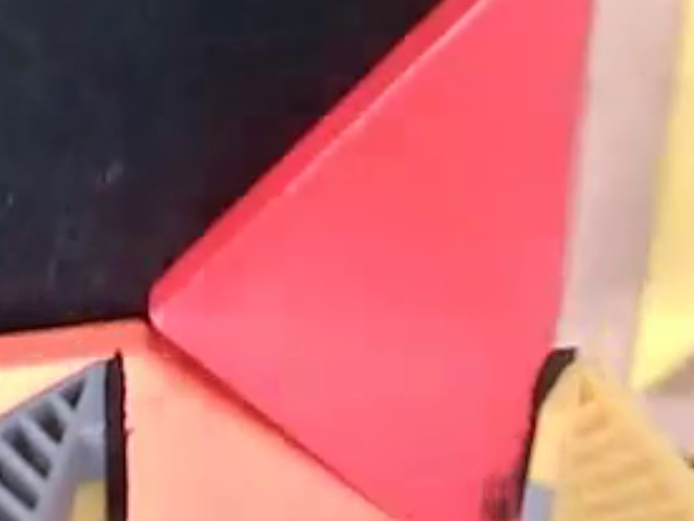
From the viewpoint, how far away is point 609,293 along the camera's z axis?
0.470 ft

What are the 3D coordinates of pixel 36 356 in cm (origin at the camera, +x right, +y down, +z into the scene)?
(-3.8, 1.2, 13.7)

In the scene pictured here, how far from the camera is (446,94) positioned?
0.125 metres

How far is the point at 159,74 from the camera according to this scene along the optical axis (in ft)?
0.422

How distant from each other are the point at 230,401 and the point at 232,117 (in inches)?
1.44

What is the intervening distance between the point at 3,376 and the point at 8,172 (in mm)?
25

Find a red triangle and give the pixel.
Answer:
(408, 300)

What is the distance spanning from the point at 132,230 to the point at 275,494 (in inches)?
1.64

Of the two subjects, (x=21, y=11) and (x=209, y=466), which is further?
(x=209, y=466)

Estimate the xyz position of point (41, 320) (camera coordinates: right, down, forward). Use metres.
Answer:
(-0.038, 0.008, 0.141)

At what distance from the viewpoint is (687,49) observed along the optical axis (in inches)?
5.15

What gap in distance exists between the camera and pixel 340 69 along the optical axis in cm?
13.2

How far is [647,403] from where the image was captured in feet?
0.496

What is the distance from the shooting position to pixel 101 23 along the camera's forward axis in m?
0.125

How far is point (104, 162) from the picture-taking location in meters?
0.133

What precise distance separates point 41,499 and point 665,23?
0.268 ft
